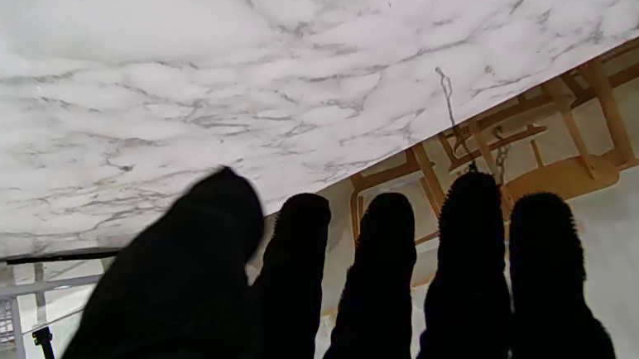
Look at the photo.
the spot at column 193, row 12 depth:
18.4 centimetres
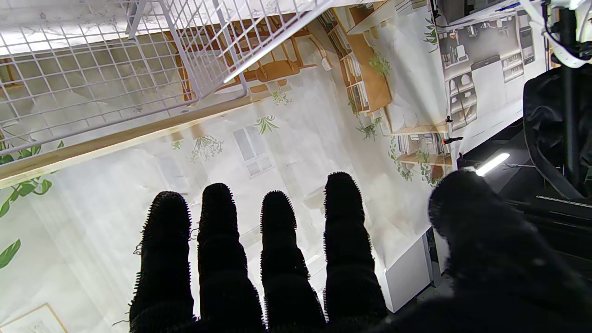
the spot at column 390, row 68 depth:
121.3 centimetres
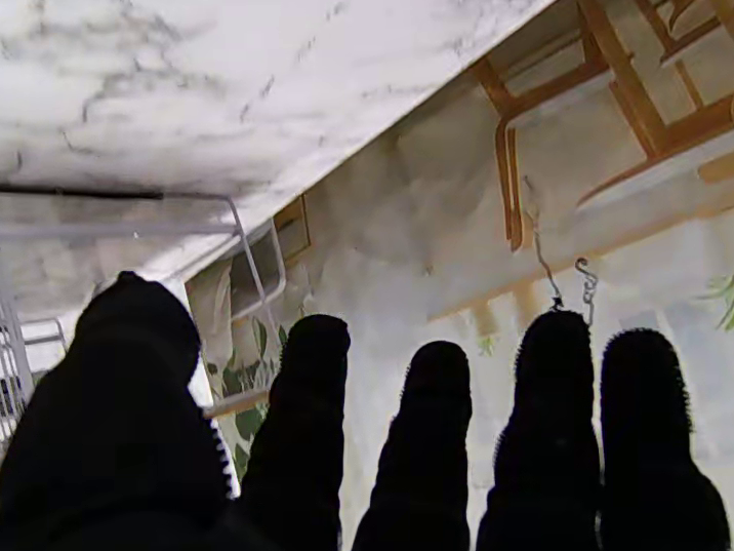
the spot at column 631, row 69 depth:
56.2 centimetres
